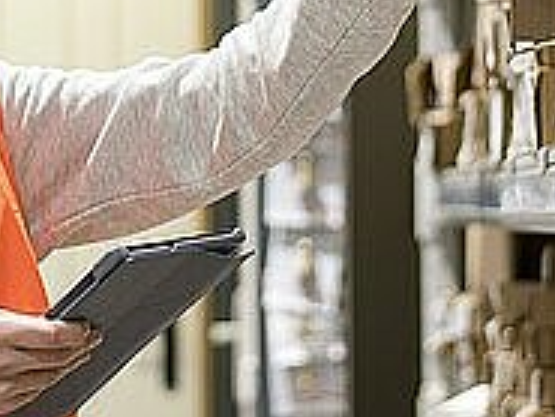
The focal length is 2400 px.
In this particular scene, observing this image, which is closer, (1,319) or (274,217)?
(1,319)

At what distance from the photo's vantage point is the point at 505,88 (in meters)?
2.38

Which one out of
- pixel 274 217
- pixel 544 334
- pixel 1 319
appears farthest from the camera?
pixel 274 217

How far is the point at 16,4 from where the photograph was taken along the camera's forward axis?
7.94ft

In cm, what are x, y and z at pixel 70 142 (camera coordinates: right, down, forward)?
(-18, -6, 206)

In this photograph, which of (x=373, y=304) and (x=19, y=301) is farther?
(x=373, y=304)

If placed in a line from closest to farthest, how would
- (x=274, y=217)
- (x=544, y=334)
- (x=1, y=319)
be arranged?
(x=1, y=319) < (x=544, y=334) < (x=274, y=217)

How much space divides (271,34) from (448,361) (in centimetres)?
140

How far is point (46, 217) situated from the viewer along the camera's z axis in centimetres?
206

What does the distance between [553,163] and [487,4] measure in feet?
2.11

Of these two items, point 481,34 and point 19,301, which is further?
point 481,34

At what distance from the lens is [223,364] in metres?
2.76

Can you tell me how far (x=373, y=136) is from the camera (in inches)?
124

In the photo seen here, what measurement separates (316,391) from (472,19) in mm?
765

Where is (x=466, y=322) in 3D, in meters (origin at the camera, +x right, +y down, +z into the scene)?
(0.23, 0.14, 2.99)

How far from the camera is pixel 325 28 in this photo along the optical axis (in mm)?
1912

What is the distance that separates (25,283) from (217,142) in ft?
0.74

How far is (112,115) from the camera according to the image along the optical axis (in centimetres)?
206

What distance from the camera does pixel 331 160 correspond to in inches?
129

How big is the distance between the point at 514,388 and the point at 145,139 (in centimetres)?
71

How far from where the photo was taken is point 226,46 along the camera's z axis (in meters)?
2.03

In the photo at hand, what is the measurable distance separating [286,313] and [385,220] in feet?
0.74

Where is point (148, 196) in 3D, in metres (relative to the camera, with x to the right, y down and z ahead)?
(-0.11, -0.01, 2.08)
